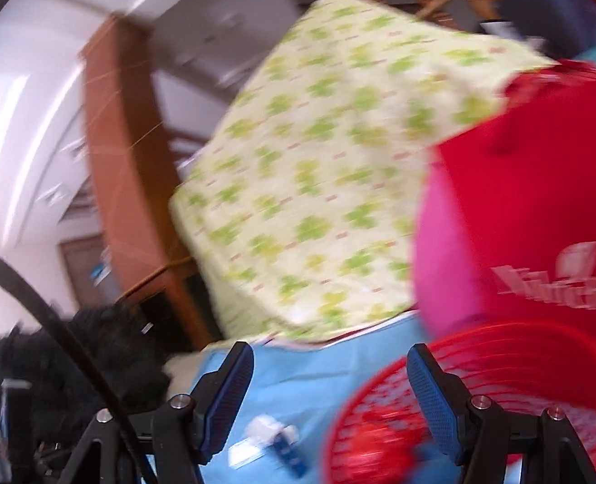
I'm trying to figure out if point (538, 117) or point (178, 396) is closer to the camera. Which? Return JSON. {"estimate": "point (178, 396)"}
I'm trying to figure out if point (281, 227) or point (529, 209) is closer to the camera. Which? Return JSON. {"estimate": "point (529, 209)"}
I want to know how far point (225, 156) is from the camera. I need it in cm. Return JSON. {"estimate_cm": 117.1}
If I'm looking through this camera, how far away is point (149, 168), in cm? Return JSON. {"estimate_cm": 117.9}
Please determine how far apart point (281, 227) and point (178, 396) are. I need it in cm. Return JSON. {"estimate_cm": 100.4}
Point (149, 187) — depth, in cm? Return JSON. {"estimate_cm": 114.0}
